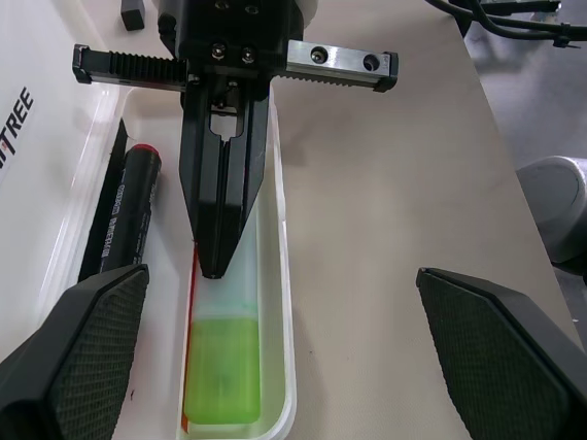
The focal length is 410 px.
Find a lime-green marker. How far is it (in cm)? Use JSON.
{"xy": [221, 396], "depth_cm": 12.0}
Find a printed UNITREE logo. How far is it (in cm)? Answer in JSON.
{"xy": [4, 148], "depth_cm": 12.9}
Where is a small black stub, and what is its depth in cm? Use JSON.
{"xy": [137, 15], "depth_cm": 25.9}
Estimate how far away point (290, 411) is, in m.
0.12
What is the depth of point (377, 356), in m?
0.14
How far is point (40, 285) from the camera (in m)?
0.14
